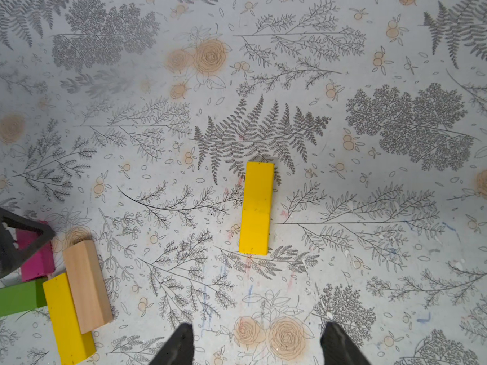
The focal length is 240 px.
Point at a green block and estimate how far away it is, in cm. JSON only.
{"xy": [20, 298], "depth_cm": 27.4}
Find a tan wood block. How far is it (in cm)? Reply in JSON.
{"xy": [89, 294], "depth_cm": 26.4}
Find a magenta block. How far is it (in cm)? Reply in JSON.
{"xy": [39, 266], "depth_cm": 27.6}
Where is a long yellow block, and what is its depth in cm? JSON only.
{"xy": [75, 344], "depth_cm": 25.9}
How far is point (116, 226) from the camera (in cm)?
28.6
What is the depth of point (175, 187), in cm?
28.3
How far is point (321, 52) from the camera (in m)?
0.282
